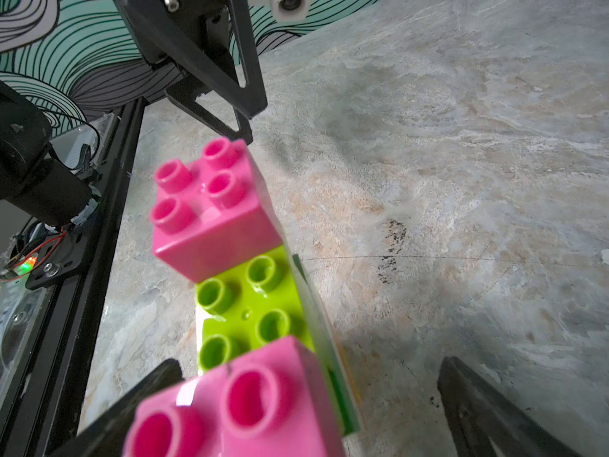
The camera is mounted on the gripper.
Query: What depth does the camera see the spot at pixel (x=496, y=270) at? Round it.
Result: about 18 cm
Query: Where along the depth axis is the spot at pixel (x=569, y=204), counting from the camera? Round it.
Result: about 19 cm
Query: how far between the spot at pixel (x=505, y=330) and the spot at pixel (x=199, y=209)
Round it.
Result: about 19 cm
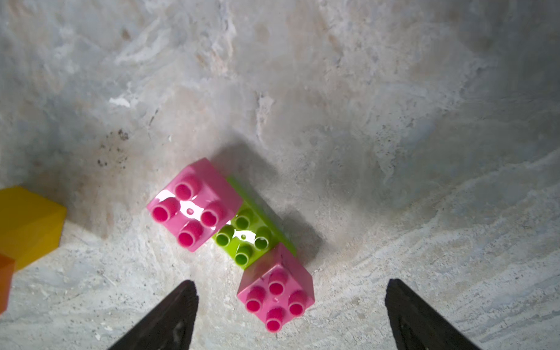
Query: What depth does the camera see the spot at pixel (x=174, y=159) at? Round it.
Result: about 13 cm
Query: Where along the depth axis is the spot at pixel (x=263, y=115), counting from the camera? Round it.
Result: about 12 cm
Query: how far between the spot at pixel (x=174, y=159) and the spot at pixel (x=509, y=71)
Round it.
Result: about 19 cm
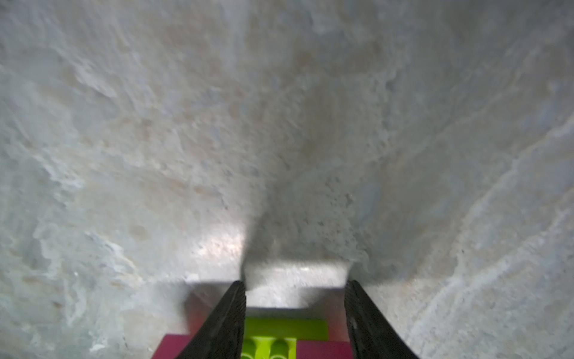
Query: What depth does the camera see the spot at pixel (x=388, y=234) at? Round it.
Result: about 9 cm
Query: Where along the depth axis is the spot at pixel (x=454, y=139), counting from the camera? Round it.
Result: about 7 cm
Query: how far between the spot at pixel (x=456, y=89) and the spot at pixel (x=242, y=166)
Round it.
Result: about 8 cm
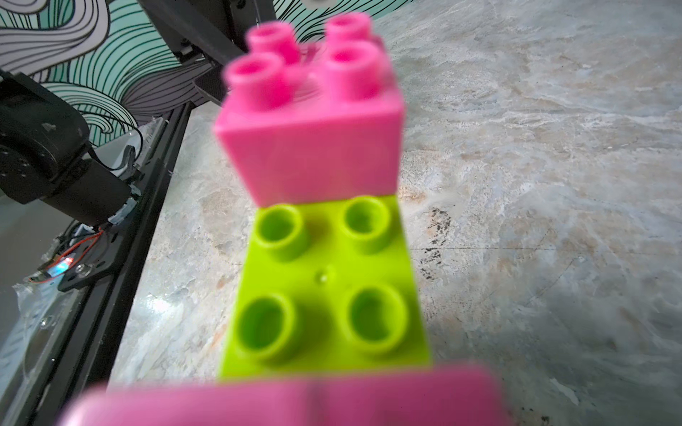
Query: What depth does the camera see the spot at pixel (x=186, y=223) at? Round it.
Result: about 29 cm
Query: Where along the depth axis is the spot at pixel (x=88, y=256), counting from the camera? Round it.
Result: about 29 cm
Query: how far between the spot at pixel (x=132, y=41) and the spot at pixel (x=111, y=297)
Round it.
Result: about 50 cm
